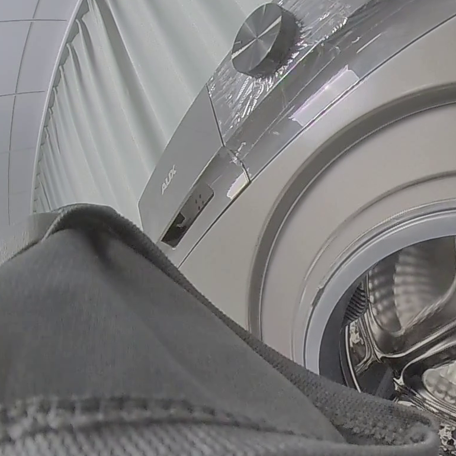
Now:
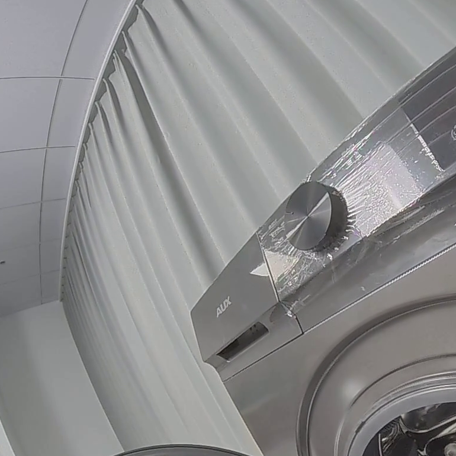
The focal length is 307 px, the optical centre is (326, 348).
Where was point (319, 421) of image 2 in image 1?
[272, 303]
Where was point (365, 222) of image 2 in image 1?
[319, 35]
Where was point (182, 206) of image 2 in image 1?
[151, 137]
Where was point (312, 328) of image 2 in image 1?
[261, 173]
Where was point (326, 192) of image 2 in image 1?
[277, 14]
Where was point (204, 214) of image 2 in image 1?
hidden
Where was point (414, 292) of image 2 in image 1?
[377, 98]
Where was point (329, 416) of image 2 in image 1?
[283, 292]
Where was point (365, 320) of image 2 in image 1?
[320, 147]
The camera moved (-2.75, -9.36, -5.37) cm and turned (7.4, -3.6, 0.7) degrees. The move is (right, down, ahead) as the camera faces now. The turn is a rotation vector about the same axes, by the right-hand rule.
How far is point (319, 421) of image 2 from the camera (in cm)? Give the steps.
In image 1: (272, 303)
Lens distortion: small
Without the rotation = (272, 303) rotated by (-7.4, 3.6, -0.7) degrees = (292, 344)
Parallax in y = 344 - 421 = -77 px
Pixels from centre = 344 - 348 = -4 px
Depth = (focal length * move down - pixels from centre * move ahead) / parallax = (307 * (-9.36) - (-4) * (-5.37)) / (-77) = (-2873.52 - 21.48) / (-77) = -2895 / (-77) = 37.6 cm
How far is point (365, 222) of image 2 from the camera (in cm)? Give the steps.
In image 1: (319, 35)
Lens distortion: too large to triangulate
Estimated depth: about 22.7 cm
